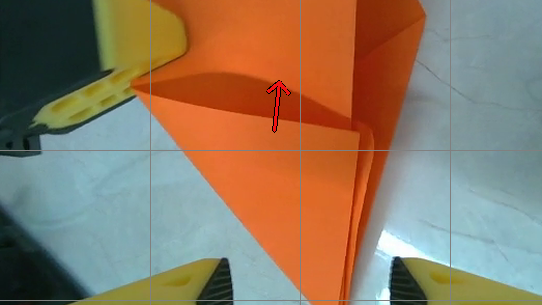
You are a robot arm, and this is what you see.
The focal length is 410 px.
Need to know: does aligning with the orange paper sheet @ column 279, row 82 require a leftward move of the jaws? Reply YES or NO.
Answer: YES
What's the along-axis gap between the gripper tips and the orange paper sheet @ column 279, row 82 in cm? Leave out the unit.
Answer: 7.7
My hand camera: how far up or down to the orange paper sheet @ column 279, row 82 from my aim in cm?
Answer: 1.9 up
